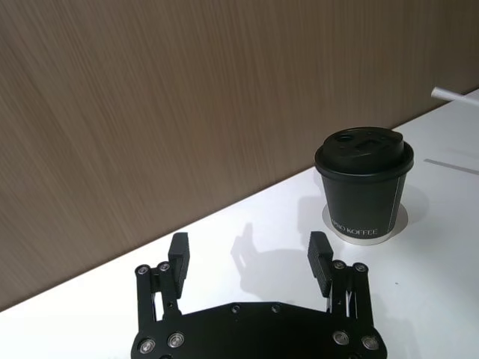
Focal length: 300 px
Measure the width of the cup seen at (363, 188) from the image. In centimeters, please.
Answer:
The cup seen at (363, 188): about 7.1 cm.
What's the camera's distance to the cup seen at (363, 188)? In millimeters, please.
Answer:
Looks like 261 mm.
